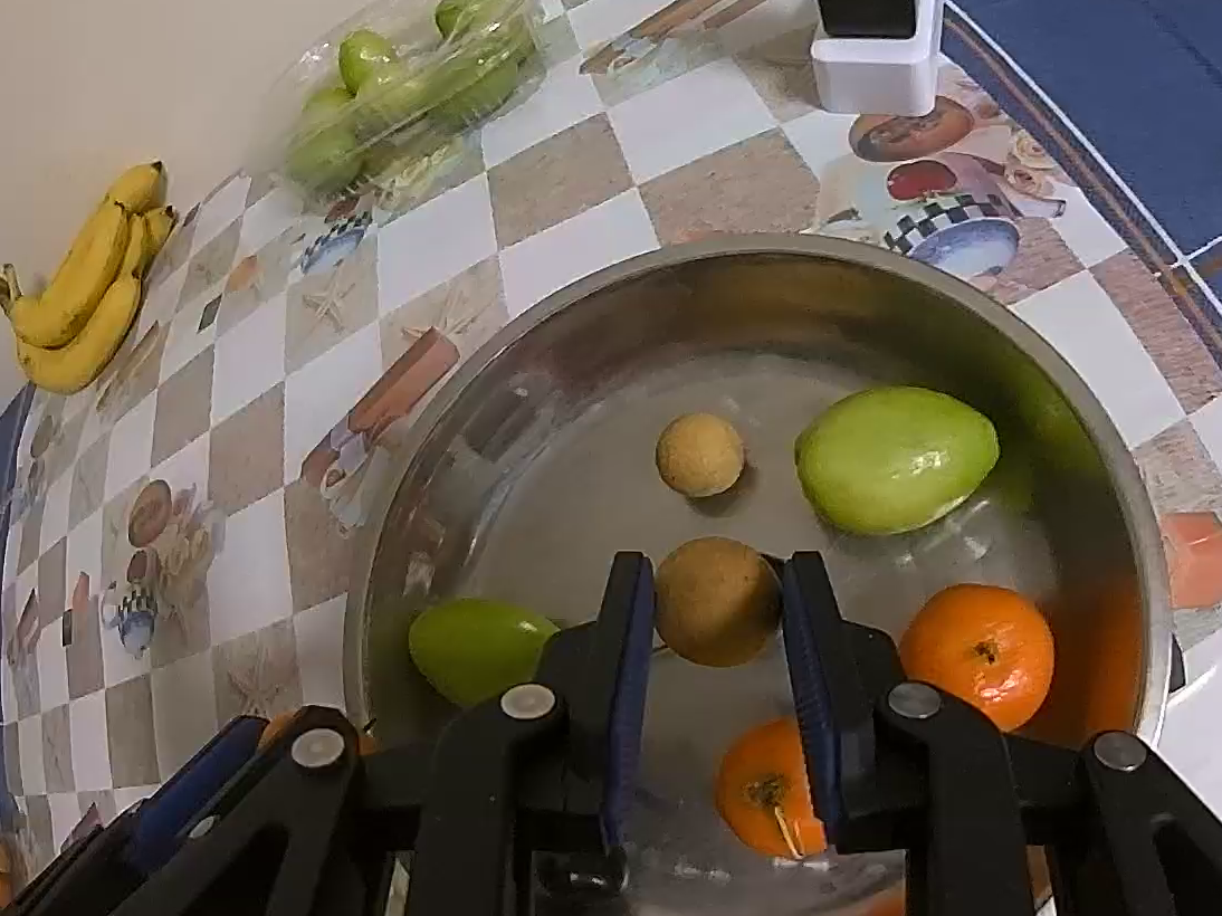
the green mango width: 5.4 cm
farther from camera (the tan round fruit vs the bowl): The bowl
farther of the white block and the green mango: The white block
